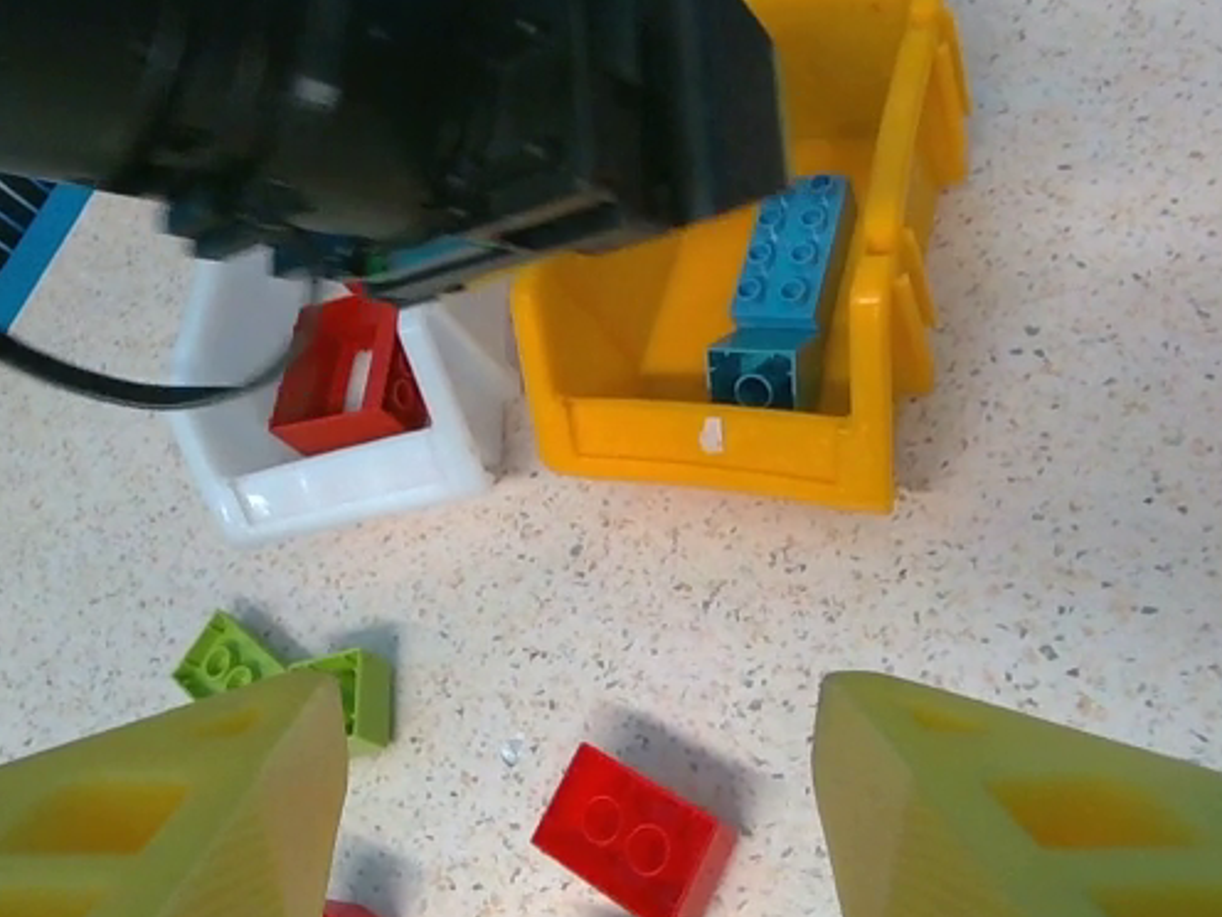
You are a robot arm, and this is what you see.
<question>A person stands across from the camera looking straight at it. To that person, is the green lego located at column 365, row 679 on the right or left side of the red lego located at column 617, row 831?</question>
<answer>Right.</answer>
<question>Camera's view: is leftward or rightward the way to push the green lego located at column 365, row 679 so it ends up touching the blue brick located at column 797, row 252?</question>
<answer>Rightward.</answer>
